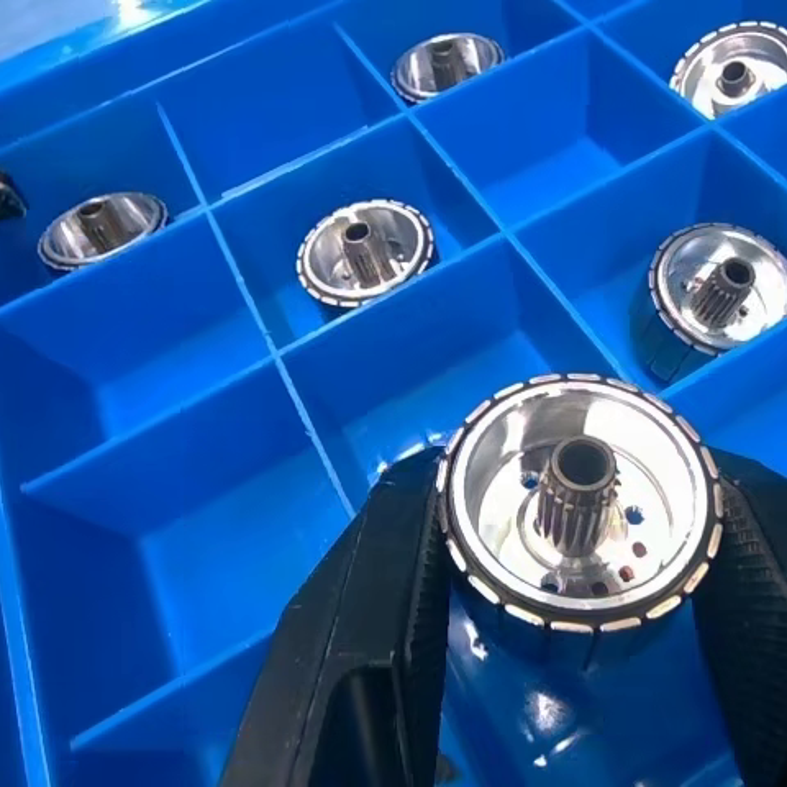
Q: Find the blue tray at x=187, y=430 in the image. Is the flanged metal roller to the right or left of it?
[A] left [B] right
A: [B] right
Q: Is the 0.06 metres finger gap wide enough to fit the flanged metal roller?
[A] Yes [B] No
A: [A] Yes
Q: Okay, so there's the flanged metal roller. Is the blue tray at x=187, y=430 closer to the camera than that, or farther?
[A] farther [B] closer
A: [A] farther
